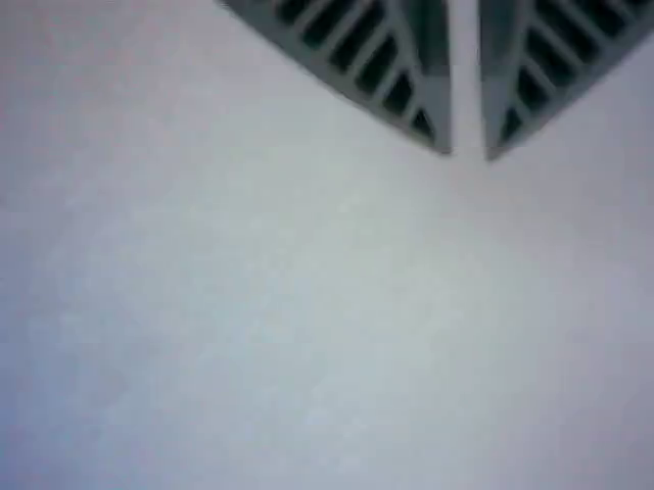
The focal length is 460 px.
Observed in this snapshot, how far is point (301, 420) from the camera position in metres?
0.15

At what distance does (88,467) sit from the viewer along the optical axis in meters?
0.15

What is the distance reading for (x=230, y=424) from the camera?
15.0 centimetres

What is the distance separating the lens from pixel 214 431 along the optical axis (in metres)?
0.15

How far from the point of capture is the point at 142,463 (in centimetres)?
14.7

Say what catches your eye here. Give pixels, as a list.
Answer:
- white sheet [255,336]

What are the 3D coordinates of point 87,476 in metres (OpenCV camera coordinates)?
(-0.071, 0.074, 0.145)

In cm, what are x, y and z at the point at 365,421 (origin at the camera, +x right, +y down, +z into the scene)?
(1.6, 5.9, 15.2)

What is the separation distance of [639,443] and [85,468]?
178mm

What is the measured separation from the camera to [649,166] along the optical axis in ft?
0.58

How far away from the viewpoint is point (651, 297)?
0.535ft

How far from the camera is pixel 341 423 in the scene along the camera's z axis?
0.496 ft
